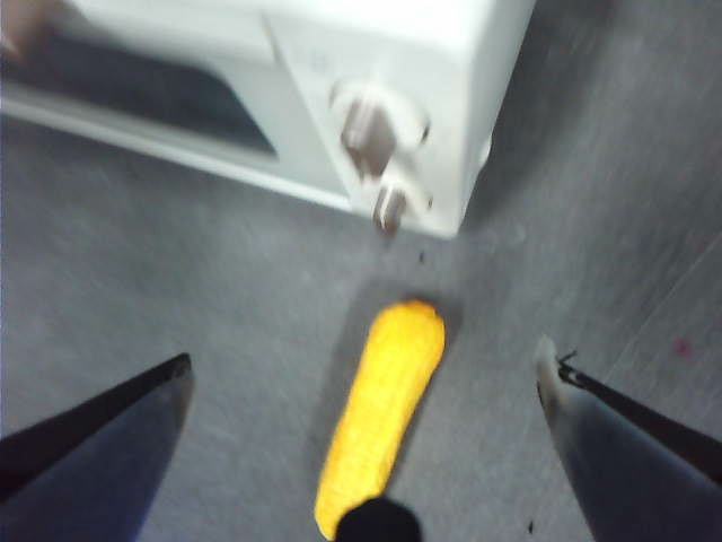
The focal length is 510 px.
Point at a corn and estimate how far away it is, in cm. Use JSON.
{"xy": [404, 343], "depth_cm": 28.4}
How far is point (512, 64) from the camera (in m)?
0.30
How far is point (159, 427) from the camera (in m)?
0.11
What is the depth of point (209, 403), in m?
0.32
